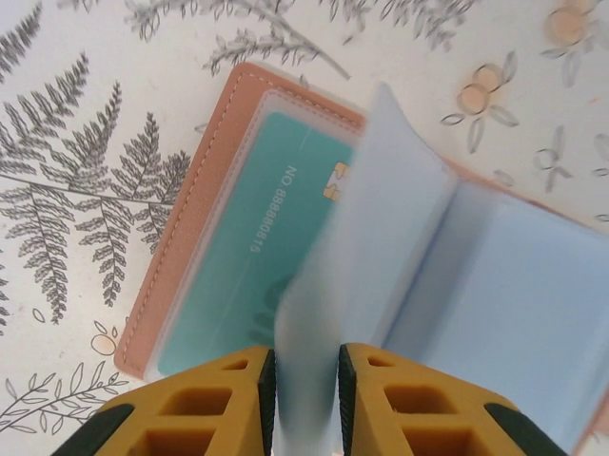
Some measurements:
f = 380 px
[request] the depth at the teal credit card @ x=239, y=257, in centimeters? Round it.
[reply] 11 cm
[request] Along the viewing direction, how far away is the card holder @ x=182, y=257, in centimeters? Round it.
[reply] 12 cm
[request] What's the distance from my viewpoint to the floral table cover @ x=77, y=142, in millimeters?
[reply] 114 mm
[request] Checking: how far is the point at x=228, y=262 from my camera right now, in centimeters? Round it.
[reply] 11 cm
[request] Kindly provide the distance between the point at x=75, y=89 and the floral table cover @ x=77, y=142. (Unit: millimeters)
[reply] 16 mm
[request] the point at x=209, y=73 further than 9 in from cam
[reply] nope
